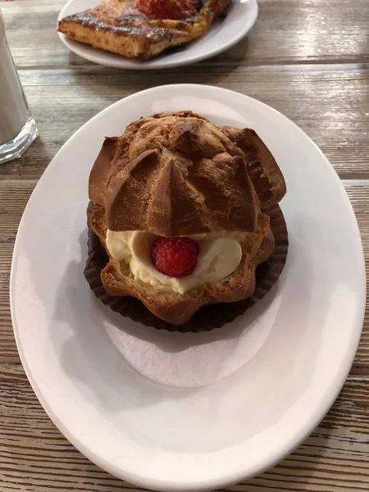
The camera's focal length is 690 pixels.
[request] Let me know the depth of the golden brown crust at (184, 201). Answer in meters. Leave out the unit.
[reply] 0.303
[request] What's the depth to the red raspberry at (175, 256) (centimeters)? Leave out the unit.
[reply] 30.7
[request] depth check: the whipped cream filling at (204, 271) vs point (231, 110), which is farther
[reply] point (231, 110)
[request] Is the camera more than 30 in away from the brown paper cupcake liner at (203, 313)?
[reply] Nope.
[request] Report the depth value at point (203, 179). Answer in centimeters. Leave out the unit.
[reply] 31.0
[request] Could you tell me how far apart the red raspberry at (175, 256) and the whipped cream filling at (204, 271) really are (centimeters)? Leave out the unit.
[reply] 2.0
